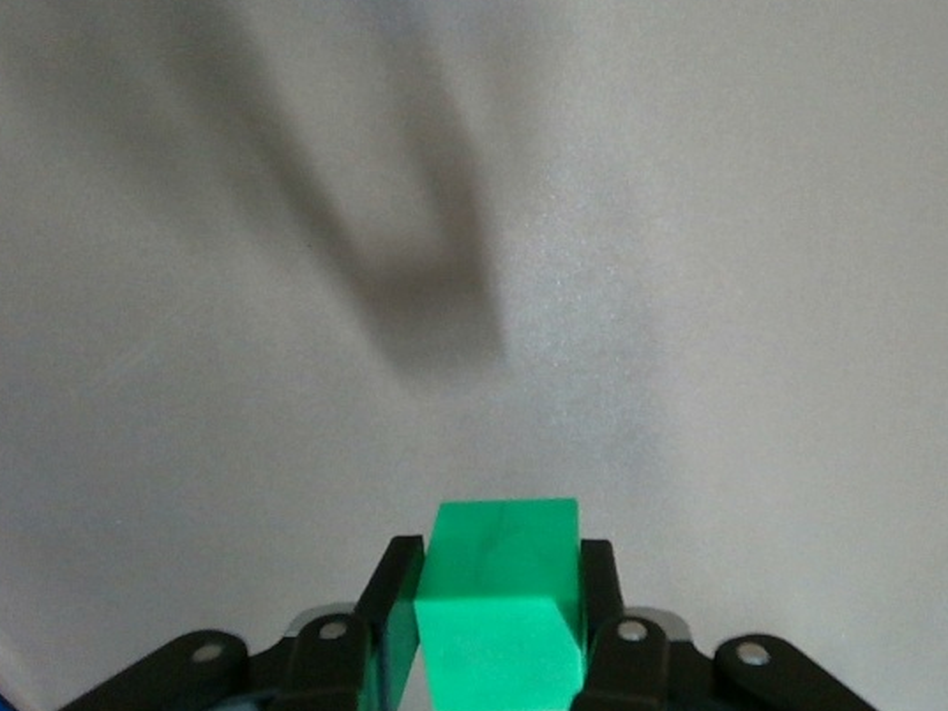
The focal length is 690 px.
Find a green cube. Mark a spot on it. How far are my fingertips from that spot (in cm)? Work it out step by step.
Where the fingertips would meet: at (500, 606), depth ≈ 16.4 cm
Green cube: at (495, 607), depth ≈ 13.1 cm
Ahead = object depth - fingertip depth = 13.1 - 16.4 = -3.3 cm
Right of the fingertips ≈ 0.1 cm
Down from the fingertips ≈ -1.2 cm
Total distance = √(ahead² + right² + down²) = √((-3.3)² + 0.1² + (-1.2)²) = 3.5 cm
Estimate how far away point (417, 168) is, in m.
0.194
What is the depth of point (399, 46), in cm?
17.6
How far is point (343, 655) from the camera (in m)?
0.110
